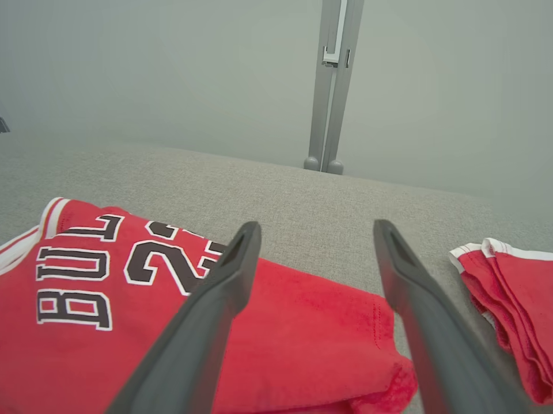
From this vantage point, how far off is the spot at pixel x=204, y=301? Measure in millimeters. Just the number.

76

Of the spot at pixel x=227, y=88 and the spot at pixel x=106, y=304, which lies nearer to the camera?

spot at pixel x=106, y=304

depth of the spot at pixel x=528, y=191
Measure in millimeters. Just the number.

656

